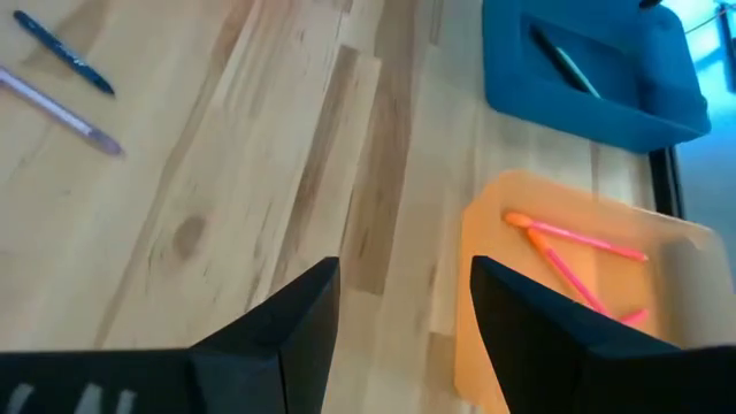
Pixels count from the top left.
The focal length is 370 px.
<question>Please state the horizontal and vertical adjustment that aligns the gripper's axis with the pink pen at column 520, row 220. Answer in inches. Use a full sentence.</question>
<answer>The alignment correction needed for the pink pen at column 520, row 220 in the tool frame is 5.1 inches to the right and 3.2 inches down.</answer>
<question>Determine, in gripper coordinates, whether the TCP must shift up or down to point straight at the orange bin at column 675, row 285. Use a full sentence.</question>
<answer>For pointing at the orange bin at column 675, row 285, the required vertical shift in gripper coordinates is down.</answer>
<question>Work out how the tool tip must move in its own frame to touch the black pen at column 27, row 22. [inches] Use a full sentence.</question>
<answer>Measured from the fingertips in the gripper's frame, the black pen at column 27, row 22 lies 10.6 inches to the left, 3.5 inches up and 8.2 inches forward.</answer>
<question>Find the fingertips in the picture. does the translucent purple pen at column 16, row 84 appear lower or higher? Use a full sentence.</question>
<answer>The translucent purple pen at column 16, row 84 is higher in the picture.</answer>
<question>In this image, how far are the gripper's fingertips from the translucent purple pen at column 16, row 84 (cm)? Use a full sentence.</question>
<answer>Right now, the translucent purple pen at column 16, row 84 is 31.9 centimetres from the gripper tips.</answer>
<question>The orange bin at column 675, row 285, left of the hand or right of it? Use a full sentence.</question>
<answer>Measured against the claw, the orange bin at column 675, row 285 lies right.</answer>
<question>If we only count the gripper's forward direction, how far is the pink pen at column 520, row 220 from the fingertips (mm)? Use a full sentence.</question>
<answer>The forward offset of the pink pen at column 520, row 220 from the gripper's fingertips along the tool axis is 237 millimetres.</answer>
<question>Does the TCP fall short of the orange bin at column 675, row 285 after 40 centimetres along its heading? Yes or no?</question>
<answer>no</answer>
